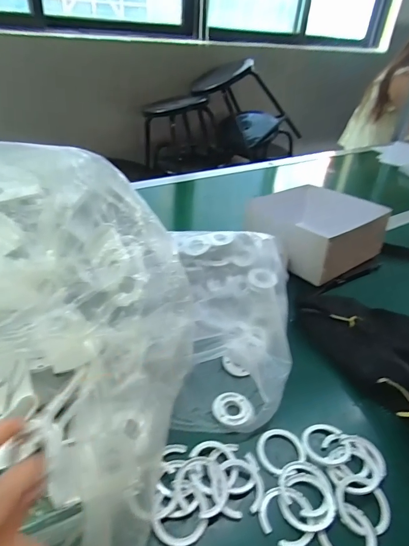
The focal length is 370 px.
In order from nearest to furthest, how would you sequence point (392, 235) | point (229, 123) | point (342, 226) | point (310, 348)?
point (310, 348), point (342, 226), point (392, 235), point (229, 123)

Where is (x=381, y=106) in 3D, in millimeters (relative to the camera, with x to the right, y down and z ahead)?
(874, -823, 1809)

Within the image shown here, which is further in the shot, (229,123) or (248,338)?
(229,123)

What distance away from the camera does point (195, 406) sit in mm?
443

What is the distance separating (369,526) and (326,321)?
0.268 metres

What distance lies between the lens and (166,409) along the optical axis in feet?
1.268

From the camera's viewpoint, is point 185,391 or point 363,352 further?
point 363,352

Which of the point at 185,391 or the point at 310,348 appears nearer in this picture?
the point at 185,391

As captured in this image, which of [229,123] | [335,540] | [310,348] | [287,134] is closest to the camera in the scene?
[335,540]

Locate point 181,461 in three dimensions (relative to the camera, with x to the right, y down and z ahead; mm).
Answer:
(-24, 191, 372)

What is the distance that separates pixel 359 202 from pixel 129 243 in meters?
0.520

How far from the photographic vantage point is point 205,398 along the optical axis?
45.1 centimetres

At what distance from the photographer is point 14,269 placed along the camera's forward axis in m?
0.384

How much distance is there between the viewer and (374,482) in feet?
1.215

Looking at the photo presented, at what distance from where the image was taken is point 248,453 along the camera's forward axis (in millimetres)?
397

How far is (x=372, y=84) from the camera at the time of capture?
72.15 inches

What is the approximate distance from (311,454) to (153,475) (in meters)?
0.171

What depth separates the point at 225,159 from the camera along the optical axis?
79.45 inches

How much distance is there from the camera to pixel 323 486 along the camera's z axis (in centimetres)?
37.2

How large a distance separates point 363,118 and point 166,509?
2058mm

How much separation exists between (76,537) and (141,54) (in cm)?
234.0

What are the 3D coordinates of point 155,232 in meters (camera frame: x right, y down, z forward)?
(-0.063, -0.051, 0.467)

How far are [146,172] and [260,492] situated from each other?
6.051 ft
